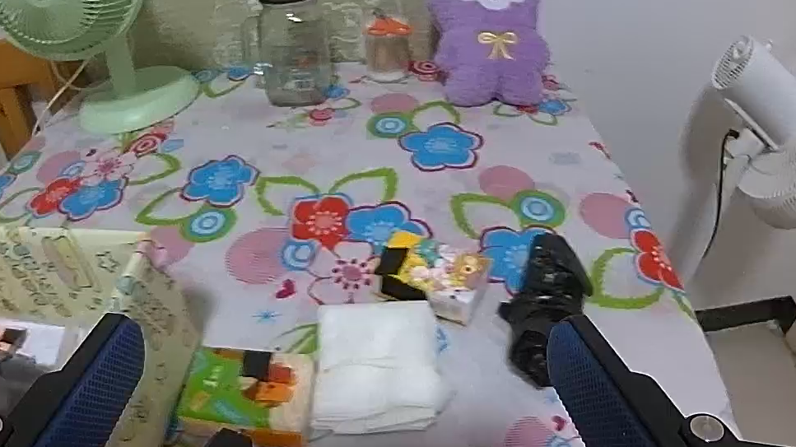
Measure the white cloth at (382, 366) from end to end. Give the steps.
True size ≈ 6.7 cm
Edge pixels: (318, 370), (436, 364)
Apparent size = √((436 − 318)² + (370 − 364)²) = 118 px
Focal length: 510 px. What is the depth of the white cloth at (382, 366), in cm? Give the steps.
Depth = focal length × true size ÷ apparent size = 510 × 6.7 ÷ 118 = 29.0 cm
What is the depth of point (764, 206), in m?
0.528
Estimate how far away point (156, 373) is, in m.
0.244
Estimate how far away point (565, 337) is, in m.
0.102
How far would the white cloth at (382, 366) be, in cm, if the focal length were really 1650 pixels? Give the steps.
Depth = focal length × true size ÷ apparent size = 1650 × 6.7 ÷ 118 = 93.7 cm
